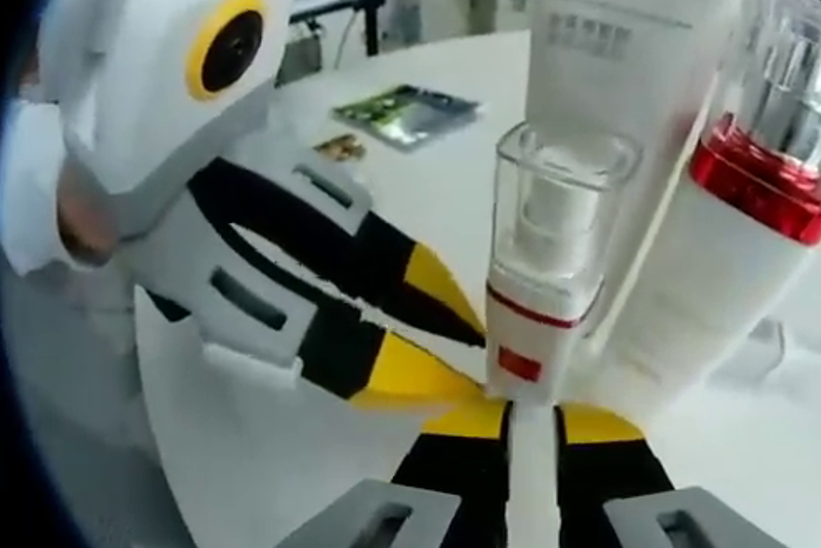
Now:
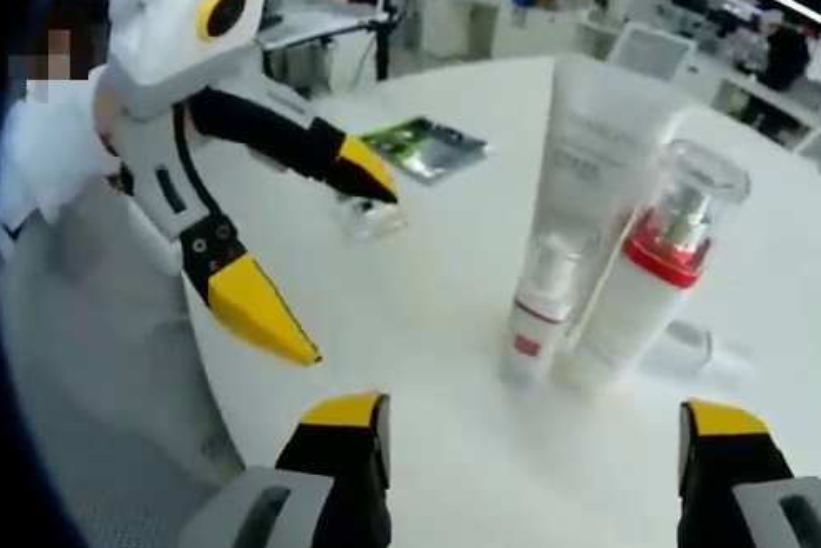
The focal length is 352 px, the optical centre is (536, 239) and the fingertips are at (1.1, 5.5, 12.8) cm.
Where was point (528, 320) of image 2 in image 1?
[518, 322]
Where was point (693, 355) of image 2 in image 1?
[765, 354]
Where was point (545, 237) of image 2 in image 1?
[540, 151]
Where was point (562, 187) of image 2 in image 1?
[568, 73]
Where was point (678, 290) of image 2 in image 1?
[794, 244]
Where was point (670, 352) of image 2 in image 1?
[744, 352]
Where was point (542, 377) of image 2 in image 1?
[547, 411]
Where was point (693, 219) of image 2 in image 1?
[818, 100]
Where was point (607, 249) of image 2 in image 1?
[655, 180]
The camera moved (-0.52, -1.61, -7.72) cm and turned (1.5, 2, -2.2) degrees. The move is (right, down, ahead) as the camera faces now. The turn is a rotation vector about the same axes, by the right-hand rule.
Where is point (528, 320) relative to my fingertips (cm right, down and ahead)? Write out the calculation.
Same point in image 1: (518, 322)
Lens distortion: small
Corrected for the turn = (518, 322) rotated by (-1.5, -2, 2.2) degrees = (502, 331)
Shift in x = 502 − 528 = -26 px
Pixels from centre = 502 − 536 = -34 px
Depth = (focal length × move right − pixels from centre × move ahead) ÷ shift = (352 × (-0.52) − (-34) × (-7.72)) ÷ (-26) = (-183.04 − 262.48) ÷ (-26) = -445.52 ÷ (-26) = 17.1 cm
Right of the camera = (x − centre x) × depth ÷ focal length = (528 − 536) × 17.1 ÷ 352 = -0.4 cm
Down from the camera = (y − centre y) × depth ÷ focal length = (320 − 239) × 17.1 ÷ 352 = 3.9 cm
Offset = (right, down, depth) − fingertips = (-0.4, 3.9, 17.1) − (1.1, 5.5, 12.8) = (-1.5, -1.6, 4.3) cm
Between the fingers? no
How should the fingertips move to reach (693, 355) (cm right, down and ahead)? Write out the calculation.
Same point in image 1: (765, 354)
Lens distortion: too large to triangulate
Depth by eye ≈ 22.9 cm
Right of the camera ≈ 11.4 cm
Down from the camera ≈ 8.5 cm
Offset = (right, down, depth) − fingertips = (11.4, 8.5, 22.9) − (1.1, 5.5, 12.8) = (10.3, 3.0, 10.1) cm
Between the fingers? no
